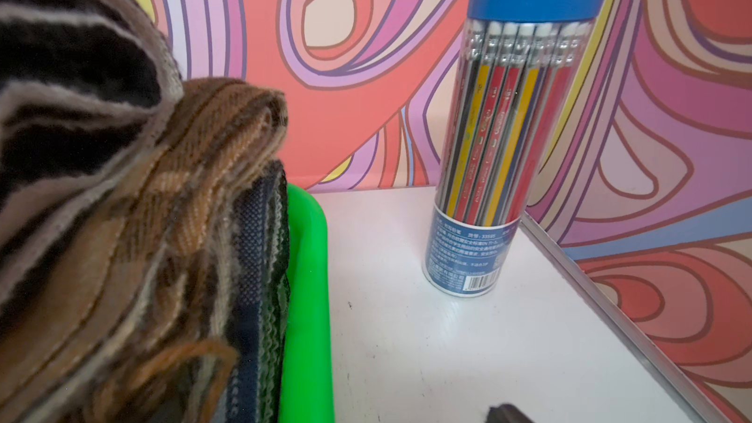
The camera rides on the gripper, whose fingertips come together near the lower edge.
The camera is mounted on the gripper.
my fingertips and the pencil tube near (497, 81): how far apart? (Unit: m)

Approximately 0.188 m.

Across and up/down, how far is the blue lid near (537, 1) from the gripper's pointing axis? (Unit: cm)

9.8 cm to the right, 11.9 cm up.

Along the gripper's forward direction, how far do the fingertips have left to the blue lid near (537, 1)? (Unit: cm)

Approximately 13.2 cm.

